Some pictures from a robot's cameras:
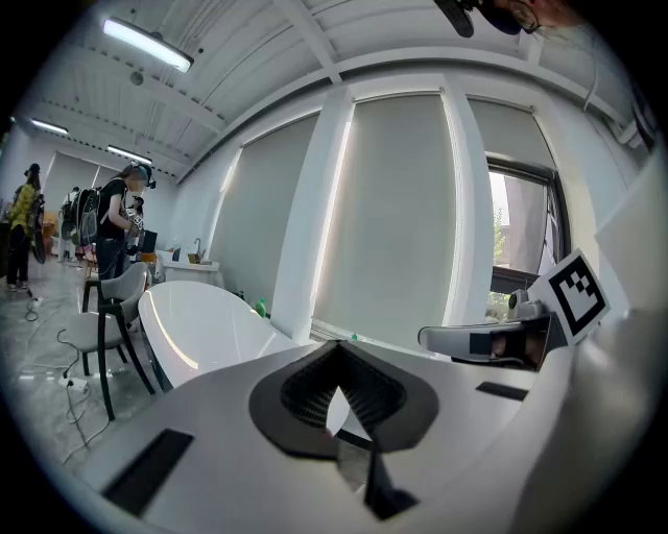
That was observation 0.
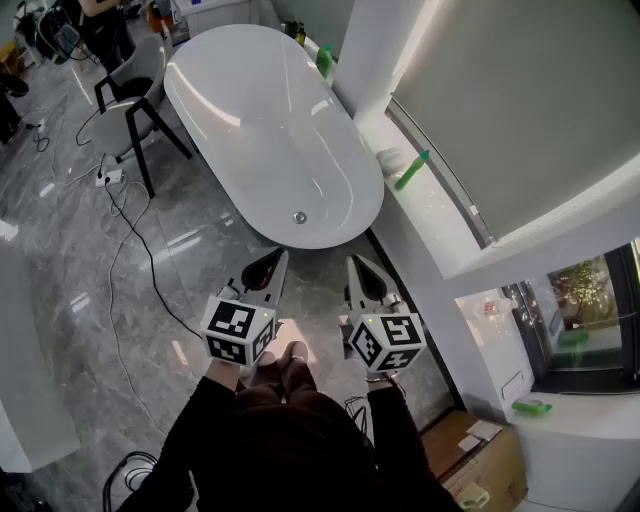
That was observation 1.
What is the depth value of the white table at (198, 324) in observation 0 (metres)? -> 0.833m
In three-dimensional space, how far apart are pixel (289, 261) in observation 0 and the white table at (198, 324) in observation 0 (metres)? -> 0.783m
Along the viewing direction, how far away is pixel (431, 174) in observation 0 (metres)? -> 0.788m
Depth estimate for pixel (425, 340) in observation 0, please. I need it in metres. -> 0.144m
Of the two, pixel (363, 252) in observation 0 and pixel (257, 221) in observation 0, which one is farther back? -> Pixel (257, 221) in observation 0
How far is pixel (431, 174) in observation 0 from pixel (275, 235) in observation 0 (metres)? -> 1.216m
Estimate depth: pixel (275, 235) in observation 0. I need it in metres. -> 1.253m
